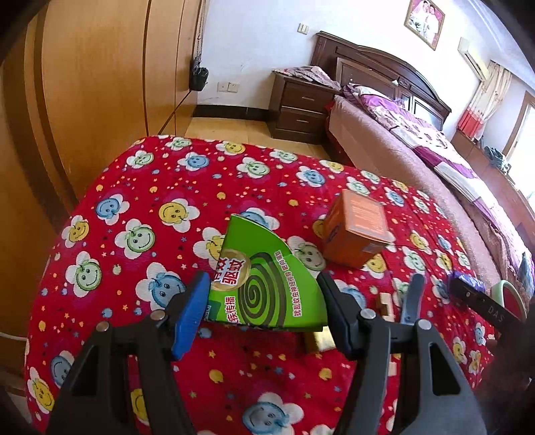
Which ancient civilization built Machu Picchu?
The Inca
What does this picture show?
A black gripper holds a green package over a red cloth patterned with smiling flowers, with a small box and other items nearby and a bed in the background.
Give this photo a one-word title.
Bedroom
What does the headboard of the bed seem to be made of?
Dark wood
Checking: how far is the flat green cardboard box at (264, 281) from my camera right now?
I'd say 0.103 metres.
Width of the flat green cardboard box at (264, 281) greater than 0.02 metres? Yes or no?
yes
